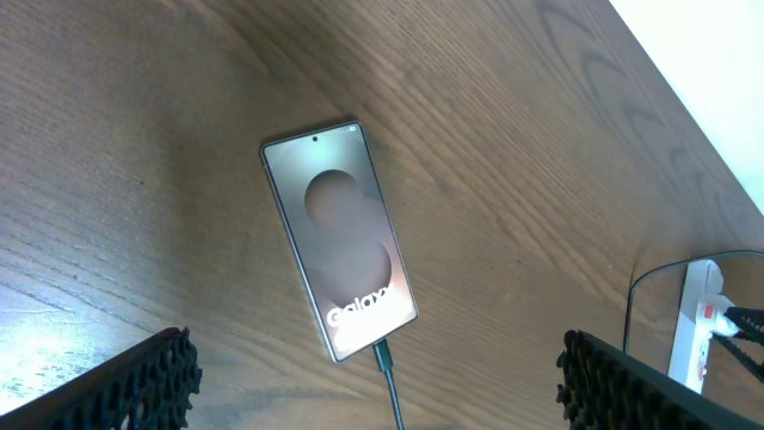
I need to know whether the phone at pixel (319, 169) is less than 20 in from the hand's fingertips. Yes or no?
Yes

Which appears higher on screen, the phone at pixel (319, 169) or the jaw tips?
The phone at pixel (319, 169)

